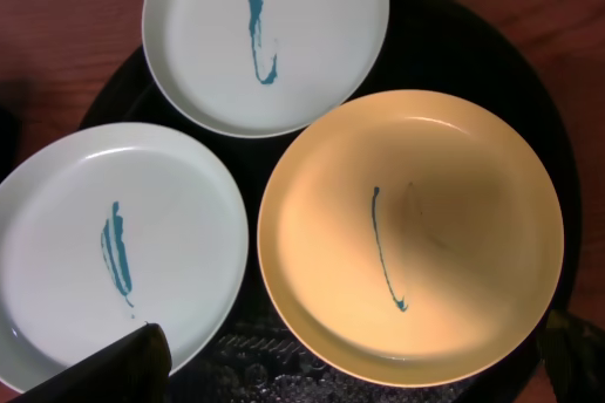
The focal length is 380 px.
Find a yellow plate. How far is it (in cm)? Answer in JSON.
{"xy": [409, 236], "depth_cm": 24.6}
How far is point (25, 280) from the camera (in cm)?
25.4
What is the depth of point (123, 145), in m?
0.277
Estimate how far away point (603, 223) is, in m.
0.237
